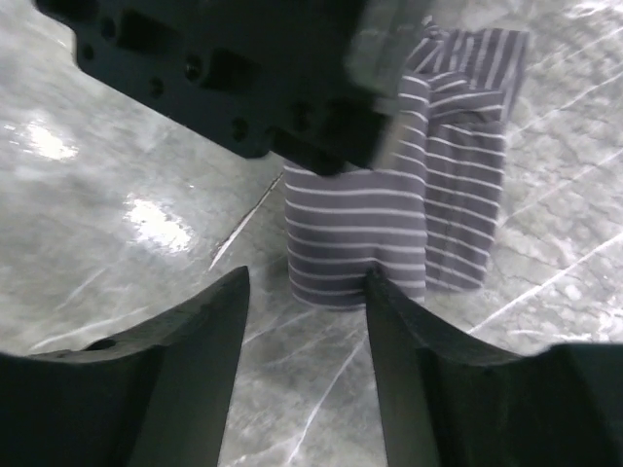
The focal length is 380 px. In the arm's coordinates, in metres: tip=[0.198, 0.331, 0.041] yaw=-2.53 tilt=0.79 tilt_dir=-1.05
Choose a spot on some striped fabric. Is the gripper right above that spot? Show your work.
Striped fabric: at (419, 218)
Spot straight below the gripper: (305, 276)
Error right in the picture ≈ 0.046 m
Error up in the picture ≈ 0.024 m
Picture right, in the arm's axes = (cos(yaw), sin(yaw)) = (cos(-2.53), sin(-2.53)) = (-0.819, -0.574)
Picture up, in the arm's axes = (-sin(yaw), cos(yaw)) = (0.574, -0.819)
Move = error right × picture right + error up × picture up = 0.046 × (-0.819, -0.574) + 0.024 × (0.574, -0.819) = (-0.024, -0.046) m
New position = tip + move = (0.198, 0.331) + (-0.024, -0.046) = (0.174, 0.285) m
Length of the move = √((-0.024)² + (-0.046)²) = 0.052 m
Lined up (within 0.02 m)? 0.052 ≥ 0.02, so no
